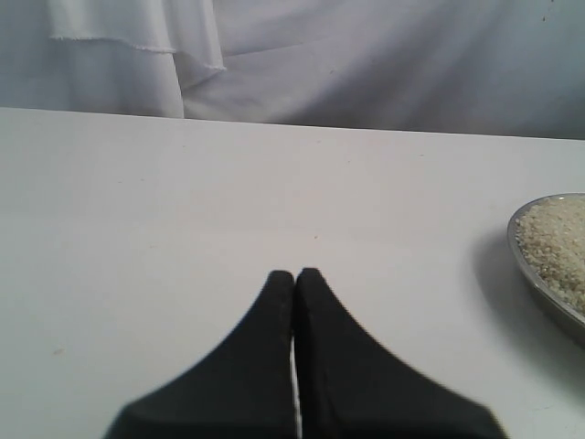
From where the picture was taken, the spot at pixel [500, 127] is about eight hundred seventeen millimetres away.
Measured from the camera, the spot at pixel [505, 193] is five hundred thirteen millimetres away.
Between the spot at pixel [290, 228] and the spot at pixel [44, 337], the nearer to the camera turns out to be the spot at pixel [44, 337].
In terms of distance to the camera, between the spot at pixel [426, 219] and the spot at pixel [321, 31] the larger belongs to the spot at pixel [321, 31].
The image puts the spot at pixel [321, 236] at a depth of four hundred thirty-eight millimetres.
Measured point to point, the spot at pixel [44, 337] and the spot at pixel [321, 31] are five hundred seventy-six millimetres apart.
